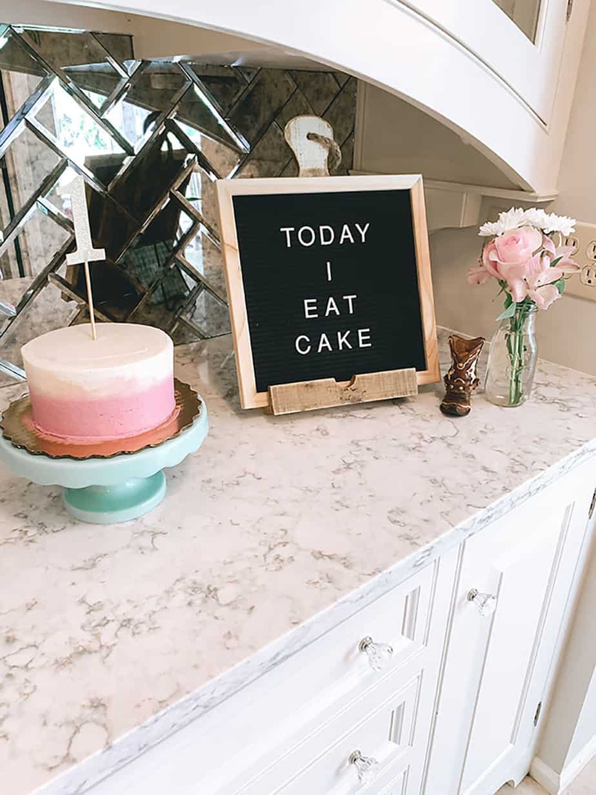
Q: What distance is the flower bouquet from the camera at, in cm? Number only.
A: 123
Q: What distance is the glass jar vase from the camera at, in cm? Number only.
A: 128
Q: I'm trying to figure out if the pink ombre cake seen at x=99, y=380 or the wooden easel stand seen at x=342, y=391 is closer to the camera. Which?
A: pink ombre cake
